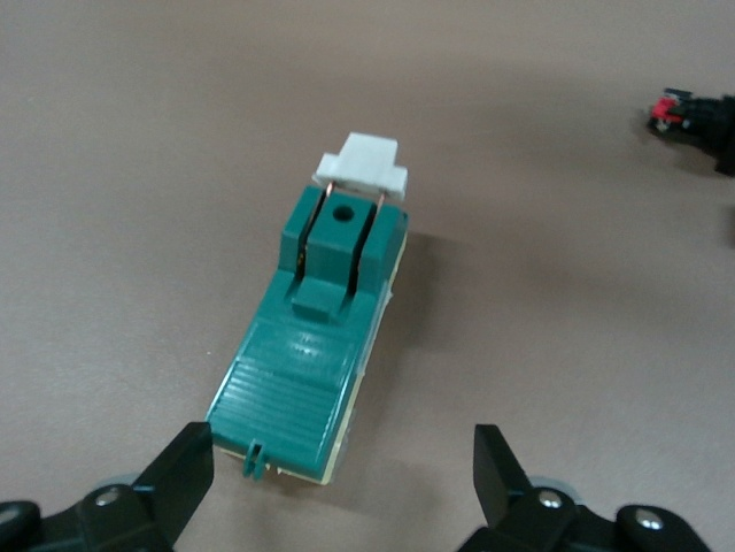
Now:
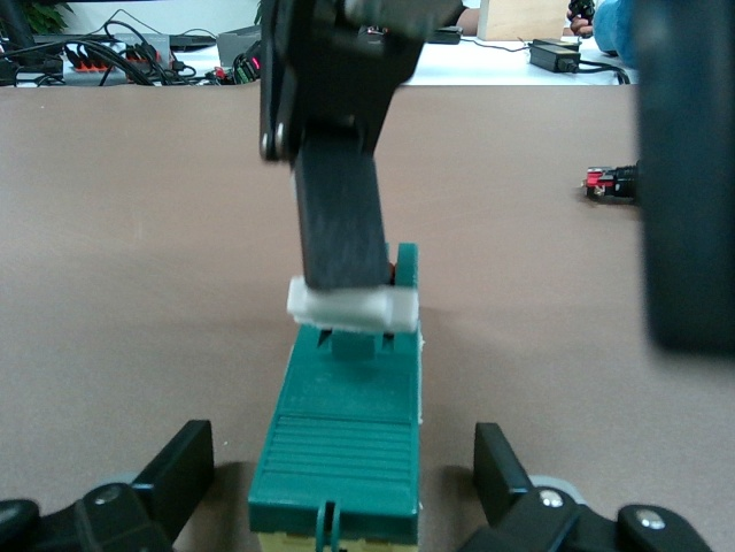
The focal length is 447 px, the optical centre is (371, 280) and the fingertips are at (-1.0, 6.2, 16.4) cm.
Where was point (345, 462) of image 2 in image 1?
[276, 414]
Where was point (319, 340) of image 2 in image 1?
[288, 291]
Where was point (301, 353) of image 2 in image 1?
[268, 304]
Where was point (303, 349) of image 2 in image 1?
[271, 299]
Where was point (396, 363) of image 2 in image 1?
[346, 327]
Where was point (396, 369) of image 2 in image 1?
[343, 334]
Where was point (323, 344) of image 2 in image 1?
[290, 295]
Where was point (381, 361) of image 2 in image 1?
[333, 324]
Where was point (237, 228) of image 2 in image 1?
[258, 115]
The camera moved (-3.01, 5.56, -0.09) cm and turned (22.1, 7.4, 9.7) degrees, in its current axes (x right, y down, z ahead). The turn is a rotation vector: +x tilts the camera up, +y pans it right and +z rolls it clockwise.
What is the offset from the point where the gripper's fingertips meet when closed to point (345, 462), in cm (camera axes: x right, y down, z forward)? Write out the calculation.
Match in image 1: (276, 414)
Lens distortion: small
Without the rotation = (276, 414) rotated by (-22.1, -7.4, -9.7) degrees = (230, 676)
Shift in y = 676 − 462 = 214 px
Pixels from centre = 676 − 280 = 396 px
Depth = (focal length × move down − pixels from centre × move ahead) ÷ shift = (447 × 5.56 − 396 × (-0.09)) ÷ 214 = (2485.32 − (-35.64)) ÷ 214 = 2520.96 ÷ 214 = 11.8 cm
Right of the camera = (x − centre x) × depth ÷ focal length = (345 − 371) × 11.8 ÷ 447 = -0.7 cm
Down from the camera = (y − centre y) × depth ÷ focal length = (462 − 280) × 11.8 ÷ 447 = 4.8 cm
Offset = (right, down, depth) − fingertips = (-0.7, 4.8, 11.8) − (-1.0, 6.2, 16.4) = (0.3, -1.4, -4.6) cm
Between the fingers? maybe
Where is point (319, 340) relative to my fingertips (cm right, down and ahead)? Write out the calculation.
Match in image 1: (288, 291)
Lens distortion: small
Without the rotation = (288, 291) rotated by (-22.1, -7.4, -9.7) degrees = (234, 500)
Shift in y = 500 − 340 = 160 px
Pixels from centre = 500 − 280 = 220 px
Depth = (focal length × move down − pixels from centre × move ahead) ÷ shift = (447 × 5.56 − 220 × (-0.09)) ÷ 160 = (2485.32 − (-19.8)) ÷ 160 = 2505.12 ÷ 160 = 15.7 cm
Right of the camera = (x − centre x) × depth ÷ focal length = (319 − 371) × 15.7 ÷ 447 = -1.8 cm
Down from the camera = (y − centre y) × depth ÷ focal length = (340 − 280) × 15.7 ÷ 447 = 2.1 cm
Offset = (right, down, depth) − fingertips = (-1.8, 2.1, 15.7) − (-1.0, 6.2, 16.4) = (-0.8, -4.1, -0.7) cm
Between the fingers? no
